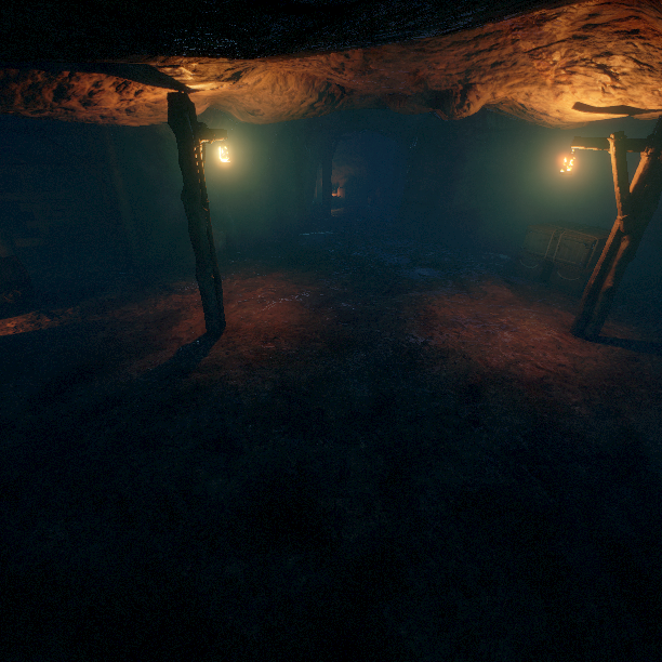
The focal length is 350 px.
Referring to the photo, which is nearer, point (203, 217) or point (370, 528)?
point (370, 528)

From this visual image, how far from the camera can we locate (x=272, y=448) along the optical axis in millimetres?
5173

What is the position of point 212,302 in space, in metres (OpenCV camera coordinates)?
(-2.66, -0.65, 7.74)

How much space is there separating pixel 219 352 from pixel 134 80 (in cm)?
508

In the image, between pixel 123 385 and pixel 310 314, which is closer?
pixel 123 385

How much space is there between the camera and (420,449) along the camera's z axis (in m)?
5.23

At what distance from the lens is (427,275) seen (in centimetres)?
1200

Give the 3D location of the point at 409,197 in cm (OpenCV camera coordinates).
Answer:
(354, -603, 1562)

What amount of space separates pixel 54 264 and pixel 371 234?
12803mm

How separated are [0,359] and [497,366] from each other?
399 inches

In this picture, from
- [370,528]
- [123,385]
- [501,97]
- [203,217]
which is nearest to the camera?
[370,528]

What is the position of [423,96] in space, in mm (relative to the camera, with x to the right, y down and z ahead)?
(2125, -5387, 7949)

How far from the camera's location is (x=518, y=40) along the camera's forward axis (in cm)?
512

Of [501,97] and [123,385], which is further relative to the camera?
[501,97]

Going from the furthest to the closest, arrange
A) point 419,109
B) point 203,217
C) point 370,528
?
point 419,109, point 203,217, point 370,528

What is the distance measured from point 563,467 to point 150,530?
5626mm

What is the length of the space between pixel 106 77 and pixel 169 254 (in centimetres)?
724

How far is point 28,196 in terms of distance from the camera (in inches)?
397

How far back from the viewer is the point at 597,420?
5971mm

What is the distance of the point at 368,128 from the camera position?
14986 millimetres

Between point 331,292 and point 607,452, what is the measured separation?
284 inches

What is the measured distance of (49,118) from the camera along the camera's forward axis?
678cm

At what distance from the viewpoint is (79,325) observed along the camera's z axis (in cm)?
829
